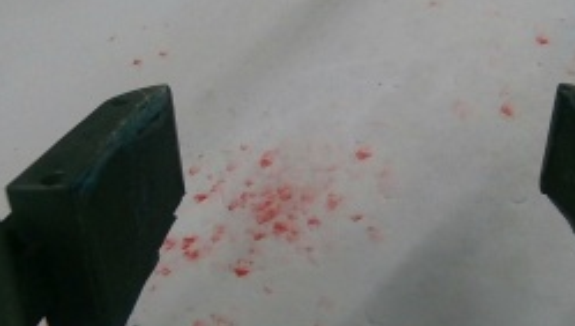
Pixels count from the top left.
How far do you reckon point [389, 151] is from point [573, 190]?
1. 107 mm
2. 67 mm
2
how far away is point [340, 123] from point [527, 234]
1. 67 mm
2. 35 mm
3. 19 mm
1
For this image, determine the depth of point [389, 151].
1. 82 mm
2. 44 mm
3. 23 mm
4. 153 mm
4
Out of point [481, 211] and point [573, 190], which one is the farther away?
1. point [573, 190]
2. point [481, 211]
2
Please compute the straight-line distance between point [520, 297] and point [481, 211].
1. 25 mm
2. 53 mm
1
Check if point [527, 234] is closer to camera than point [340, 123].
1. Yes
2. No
1
